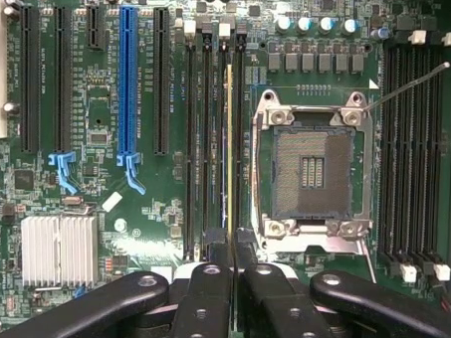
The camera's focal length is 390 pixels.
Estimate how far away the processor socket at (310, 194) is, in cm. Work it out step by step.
Real span ≈ 8.7 cm
Edge pixels: (310, 244), (312, 104)
Span in the image = √((312 - 310)² + (244 - 104)²) = 140 px
Distance from the camera = focal length · real span / span in the image = 390 · 8.7 / 140 = 24.2 cm
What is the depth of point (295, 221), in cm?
24.8
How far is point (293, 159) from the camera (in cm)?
24.7
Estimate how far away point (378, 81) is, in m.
0.248
